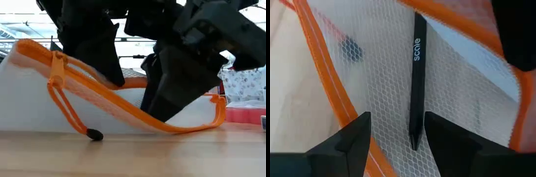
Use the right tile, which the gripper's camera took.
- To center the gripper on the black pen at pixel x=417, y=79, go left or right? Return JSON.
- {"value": "right"}
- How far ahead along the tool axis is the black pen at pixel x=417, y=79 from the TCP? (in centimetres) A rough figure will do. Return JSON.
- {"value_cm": 2}
